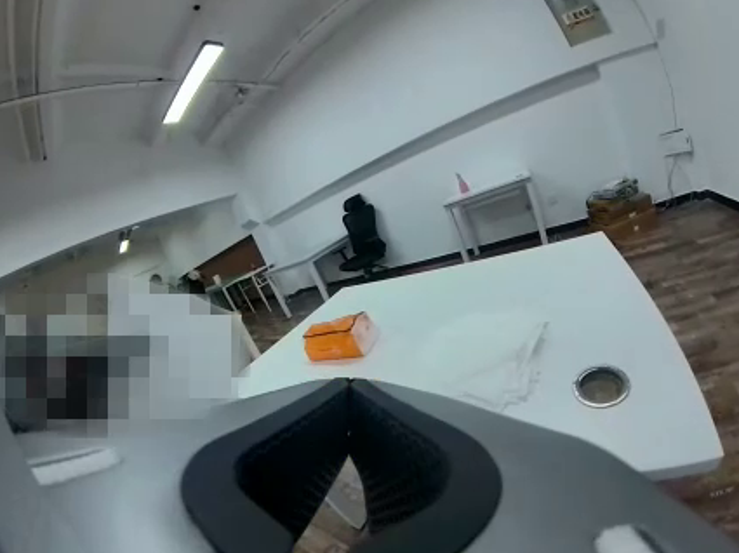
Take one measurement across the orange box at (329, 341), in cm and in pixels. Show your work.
True span: about 15.4 cm
Edge pixels: (304, 347), (376, 331)
Span in the image = sqrt((376 - 304)^2 + (347 - 331)^2) = 74 px
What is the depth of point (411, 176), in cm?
257.9
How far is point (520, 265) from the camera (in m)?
0.56
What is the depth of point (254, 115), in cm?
316.9
